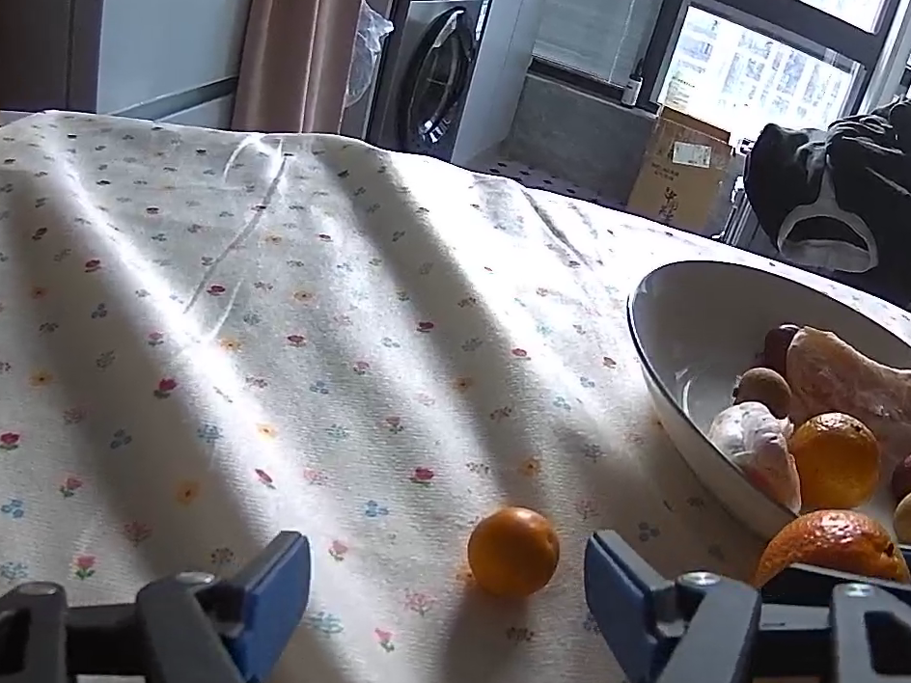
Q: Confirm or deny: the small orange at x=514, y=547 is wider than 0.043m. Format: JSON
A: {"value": false}
